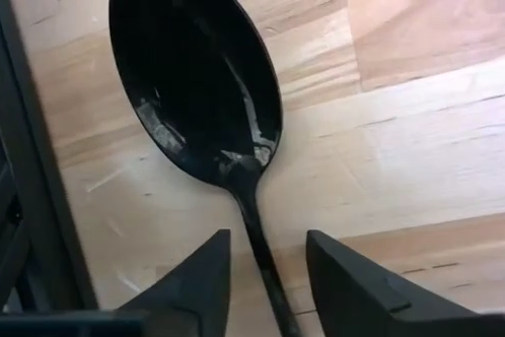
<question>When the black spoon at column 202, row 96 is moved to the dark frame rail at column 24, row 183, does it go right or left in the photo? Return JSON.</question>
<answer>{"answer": "left"}</answer>
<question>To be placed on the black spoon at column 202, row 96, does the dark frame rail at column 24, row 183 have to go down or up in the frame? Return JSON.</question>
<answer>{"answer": "up"}</answer>
